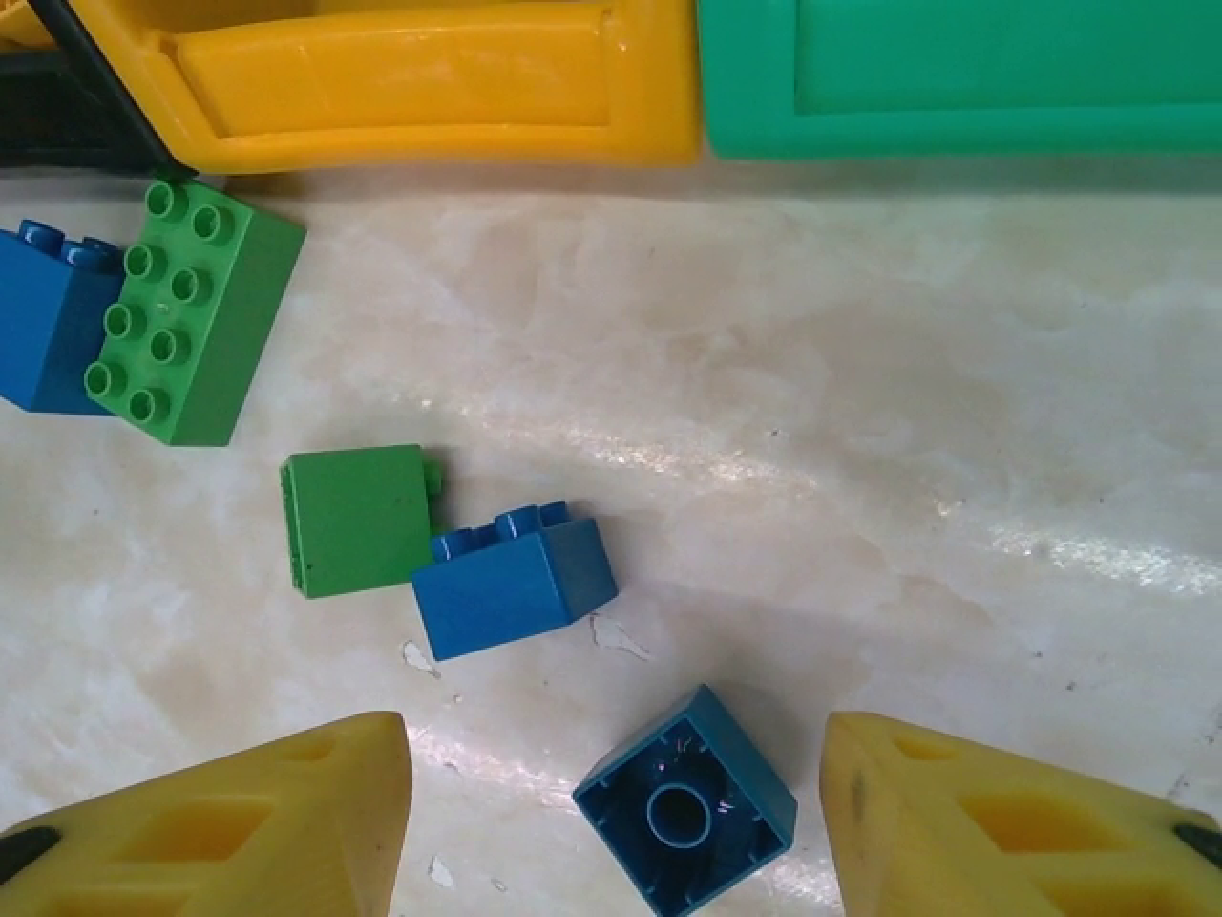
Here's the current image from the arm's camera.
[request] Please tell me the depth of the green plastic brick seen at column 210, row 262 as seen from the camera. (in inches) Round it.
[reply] 7 inches
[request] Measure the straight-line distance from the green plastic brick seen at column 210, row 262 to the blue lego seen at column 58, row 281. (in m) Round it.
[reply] 0.04 meters
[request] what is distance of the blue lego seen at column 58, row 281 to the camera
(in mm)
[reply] 182 millimeters
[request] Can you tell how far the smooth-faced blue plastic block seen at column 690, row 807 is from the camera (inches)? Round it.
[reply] 6 inches
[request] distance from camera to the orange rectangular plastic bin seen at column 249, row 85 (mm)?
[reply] 151 millimeters
